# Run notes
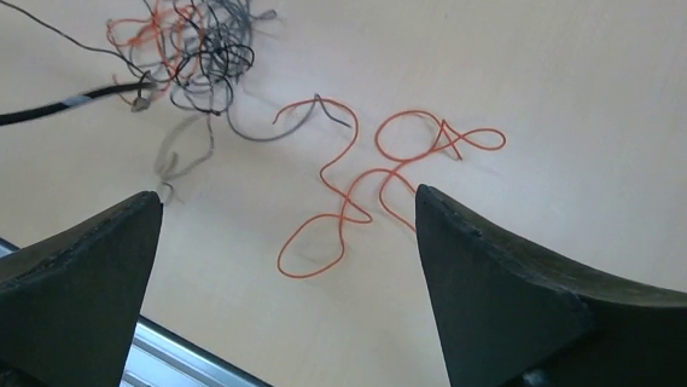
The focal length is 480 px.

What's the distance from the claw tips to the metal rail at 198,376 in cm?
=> About 30.2cm
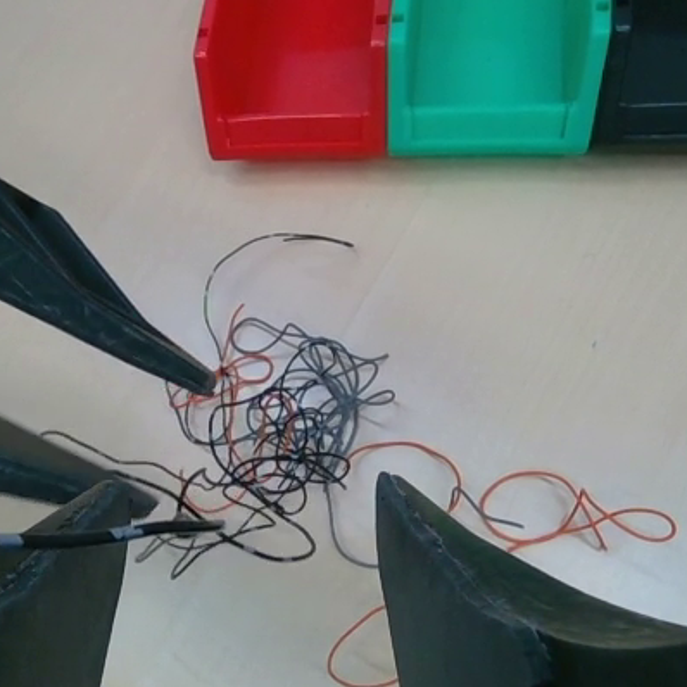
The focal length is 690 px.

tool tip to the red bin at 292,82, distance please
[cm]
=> About 42.6cm
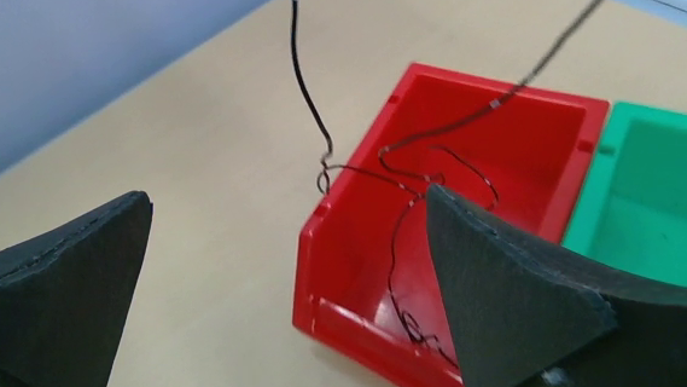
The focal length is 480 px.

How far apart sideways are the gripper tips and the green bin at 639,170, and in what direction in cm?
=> Right by 19.8cm
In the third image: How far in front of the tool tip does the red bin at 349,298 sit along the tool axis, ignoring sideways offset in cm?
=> About 3.8cm
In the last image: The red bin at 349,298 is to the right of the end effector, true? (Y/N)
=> Y
